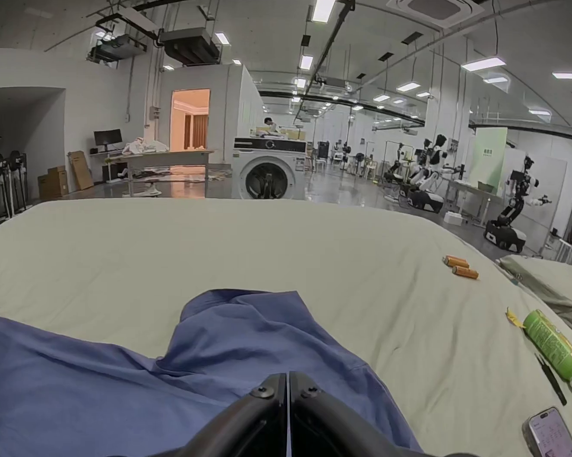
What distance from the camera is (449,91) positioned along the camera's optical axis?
5.182 metres

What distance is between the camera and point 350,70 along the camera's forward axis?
7.203m

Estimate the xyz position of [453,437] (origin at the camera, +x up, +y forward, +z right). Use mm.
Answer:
(-196, 139, 166)

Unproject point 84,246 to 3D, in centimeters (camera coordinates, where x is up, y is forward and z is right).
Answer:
(-2.2, 47.3, -49.4)

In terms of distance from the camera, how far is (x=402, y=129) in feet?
23.056

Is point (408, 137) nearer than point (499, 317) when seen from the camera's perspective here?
No

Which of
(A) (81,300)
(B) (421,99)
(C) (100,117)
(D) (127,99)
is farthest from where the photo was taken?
(B) (421,99)

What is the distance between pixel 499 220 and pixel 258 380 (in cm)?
426.8

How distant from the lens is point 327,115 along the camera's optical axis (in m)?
7.269

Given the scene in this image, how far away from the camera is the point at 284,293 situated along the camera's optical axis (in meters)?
0.339

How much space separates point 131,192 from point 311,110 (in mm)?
6596

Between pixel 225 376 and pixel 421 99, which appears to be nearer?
pixel 225 376

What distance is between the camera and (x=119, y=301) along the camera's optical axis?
1.011 ft

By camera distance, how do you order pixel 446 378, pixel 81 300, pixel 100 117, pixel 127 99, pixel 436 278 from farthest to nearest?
pixel 127 99
pixel 100 117
pixel 436 278
pixel 81 300
pixel 446 378

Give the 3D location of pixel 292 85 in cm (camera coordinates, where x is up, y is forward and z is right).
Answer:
(474.7, 732.5, 19.4)

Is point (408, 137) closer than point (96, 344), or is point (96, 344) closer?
point (96, 344)

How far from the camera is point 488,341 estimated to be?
26.7 centimetres

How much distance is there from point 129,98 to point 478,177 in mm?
8468

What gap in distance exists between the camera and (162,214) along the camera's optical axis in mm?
716

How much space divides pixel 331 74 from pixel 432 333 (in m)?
8.968

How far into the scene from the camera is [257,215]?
29.82 inches

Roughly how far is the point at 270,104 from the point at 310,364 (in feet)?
27.498

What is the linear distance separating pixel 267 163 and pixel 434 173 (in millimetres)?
3743
